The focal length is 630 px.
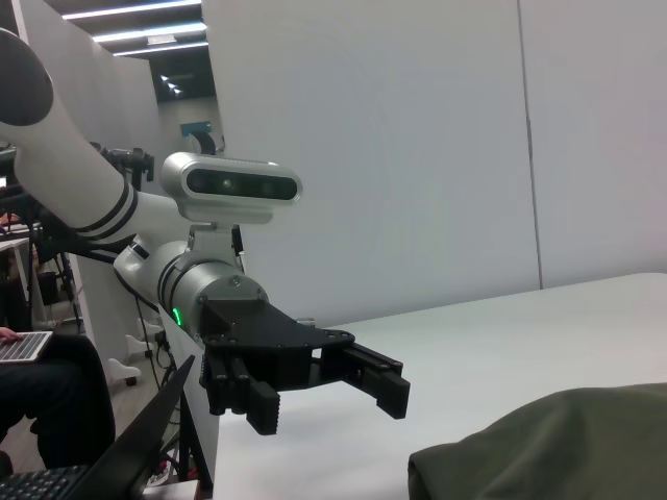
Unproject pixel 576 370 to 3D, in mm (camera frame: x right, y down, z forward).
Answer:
(216, 108, 581)

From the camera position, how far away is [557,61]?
0.834 m

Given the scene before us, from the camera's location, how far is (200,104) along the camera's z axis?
4911 mm

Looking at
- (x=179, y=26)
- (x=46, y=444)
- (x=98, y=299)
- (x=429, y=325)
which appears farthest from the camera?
(x=179, y=26)

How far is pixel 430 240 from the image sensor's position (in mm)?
855

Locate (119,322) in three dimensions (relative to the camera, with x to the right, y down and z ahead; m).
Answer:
(-1.185, 0.376, 3.408)

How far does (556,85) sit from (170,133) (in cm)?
443.2

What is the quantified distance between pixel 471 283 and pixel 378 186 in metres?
0.190

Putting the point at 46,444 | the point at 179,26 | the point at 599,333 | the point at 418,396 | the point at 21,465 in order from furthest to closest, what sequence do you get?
the point at 179,26, the point at 21,465, the point at 46,444, the point at 599,333, the point at 418,396

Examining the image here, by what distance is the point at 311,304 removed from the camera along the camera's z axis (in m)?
0.843

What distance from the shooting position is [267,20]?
769 millimetres

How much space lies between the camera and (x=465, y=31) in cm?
80.8

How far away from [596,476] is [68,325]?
4.566 m

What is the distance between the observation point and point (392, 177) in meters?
0.831

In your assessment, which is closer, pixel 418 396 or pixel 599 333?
pixel 418 396

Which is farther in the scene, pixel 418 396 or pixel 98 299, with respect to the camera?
pixel 98 299

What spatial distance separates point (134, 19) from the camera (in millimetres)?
4714

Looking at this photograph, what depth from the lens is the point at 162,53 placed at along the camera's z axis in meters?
4.794

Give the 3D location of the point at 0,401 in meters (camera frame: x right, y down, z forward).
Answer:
(-0.879, 0.387, 1.649)

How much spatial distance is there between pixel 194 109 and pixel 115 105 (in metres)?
0.886

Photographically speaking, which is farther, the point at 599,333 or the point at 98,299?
the point at 98,299

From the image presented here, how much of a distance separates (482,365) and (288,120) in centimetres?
38.5

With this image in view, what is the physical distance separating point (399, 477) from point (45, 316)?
486.8cm
